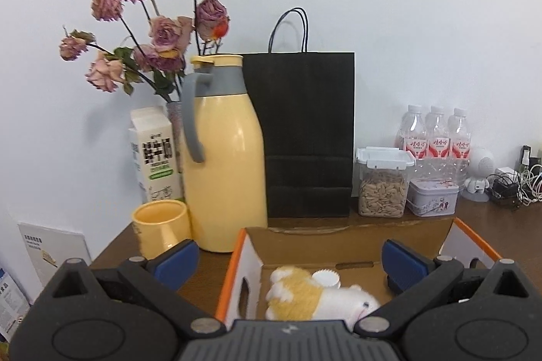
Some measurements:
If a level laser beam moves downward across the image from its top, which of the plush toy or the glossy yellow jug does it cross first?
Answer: the glossy yellow jug
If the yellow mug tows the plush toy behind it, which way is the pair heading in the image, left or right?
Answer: left
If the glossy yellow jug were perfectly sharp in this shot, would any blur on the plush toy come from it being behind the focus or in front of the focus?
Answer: in front of the focus
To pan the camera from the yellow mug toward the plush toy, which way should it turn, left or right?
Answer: right
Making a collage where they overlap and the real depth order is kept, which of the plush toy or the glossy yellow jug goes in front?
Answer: the plush toy
